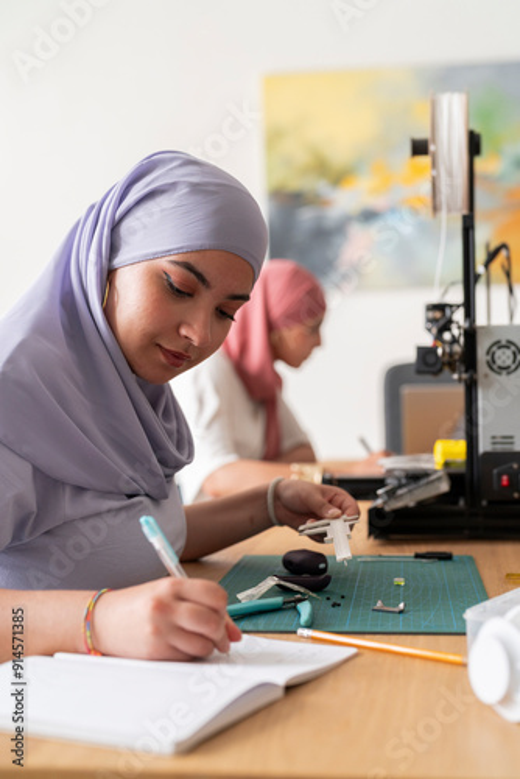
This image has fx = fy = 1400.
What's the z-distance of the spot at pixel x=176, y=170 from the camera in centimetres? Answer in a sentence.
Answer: The spot at pixel x=176, y=170 is at a depth of 159 cm.
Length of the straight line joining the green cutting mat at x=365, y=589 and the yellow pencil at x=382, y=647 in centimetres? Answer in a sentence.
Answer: Measured point to point, the green cutting mat at x=365, y=589 and the yellow pencil at x=382, y=647 are 24 cm apart.
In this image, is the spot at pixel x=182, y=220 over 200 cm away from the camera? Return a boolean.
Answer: False
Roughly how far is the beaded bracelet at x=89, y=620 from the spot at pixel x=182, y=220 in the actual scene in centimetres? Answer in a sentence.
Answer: The 3D distance between the beaded bracelet at x=89, y=620 and the spot at pixel x=182, y=220 comes to 46 cm.
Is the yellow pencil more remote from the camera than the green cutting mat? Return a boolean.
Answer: False
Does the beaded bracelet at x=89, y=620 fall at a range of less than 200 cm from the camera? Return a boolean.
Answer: True
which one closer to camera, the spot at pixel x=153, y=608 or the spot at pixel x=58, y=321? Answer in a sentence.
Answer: Of the spot at pixel x=153, y=608 and the spot at pixel x=58, y=321, the camera is closer to the spot at pixel x=153, y=608.
